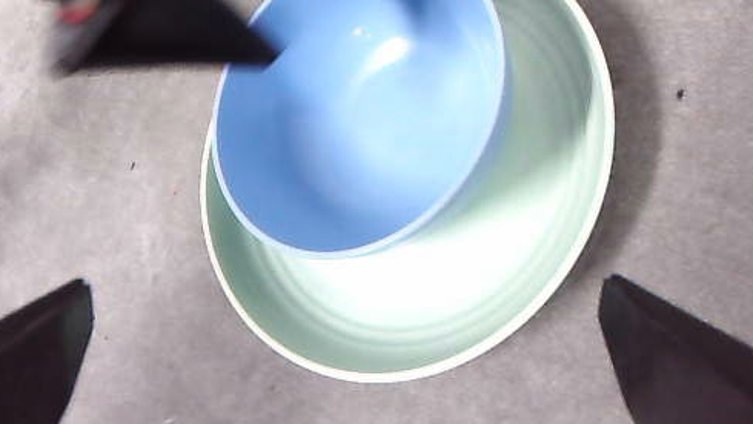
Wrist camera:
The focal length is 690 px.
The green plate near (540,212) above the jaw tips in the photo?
yes
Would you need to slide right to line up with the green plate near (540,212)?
yes
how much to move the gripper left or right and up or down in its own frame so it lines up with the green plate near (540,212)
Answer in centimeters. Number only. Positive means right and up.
(7.8, -6.0)
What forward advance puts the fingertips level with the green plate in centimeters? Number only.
14.6
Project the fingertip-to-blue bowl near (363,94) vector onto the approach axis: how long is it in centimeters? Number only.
22.2
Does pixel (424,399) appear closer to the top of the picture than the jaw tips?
no
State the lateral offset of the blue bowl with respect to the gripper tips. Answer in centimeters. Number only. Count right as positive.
0.8
